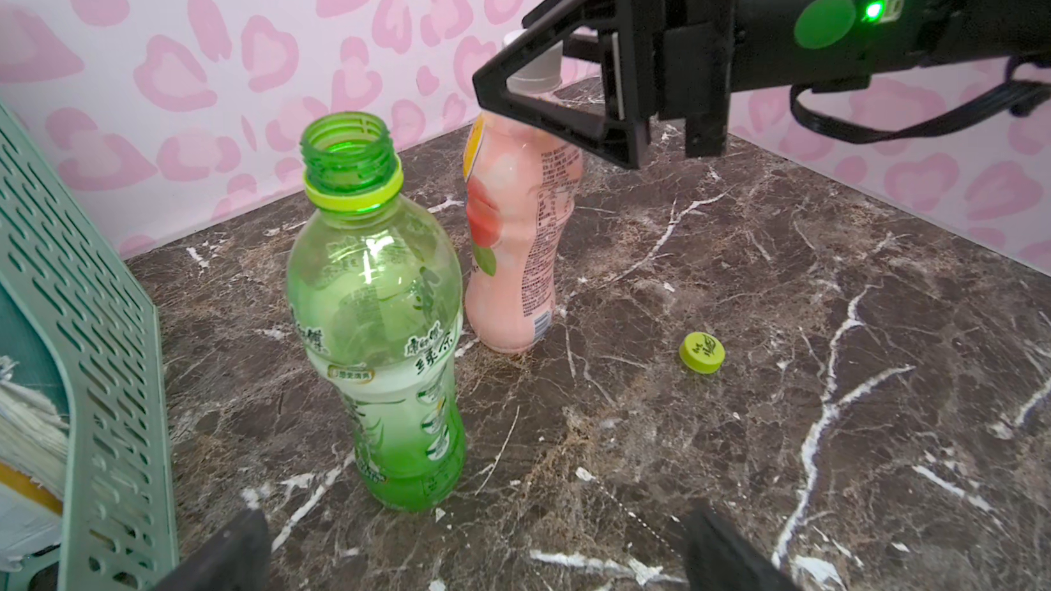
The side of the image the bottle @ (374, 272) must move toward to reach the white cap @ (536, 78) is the right.
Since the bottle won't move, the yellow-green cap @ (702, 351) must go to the left in the image to meet it.
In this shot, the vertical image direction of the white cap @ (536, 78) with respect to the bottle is up.
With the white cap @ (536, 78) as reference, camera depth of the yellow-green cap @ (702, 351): farther.
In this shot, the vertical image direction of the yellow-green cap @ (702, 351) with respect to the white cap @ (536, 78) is down.
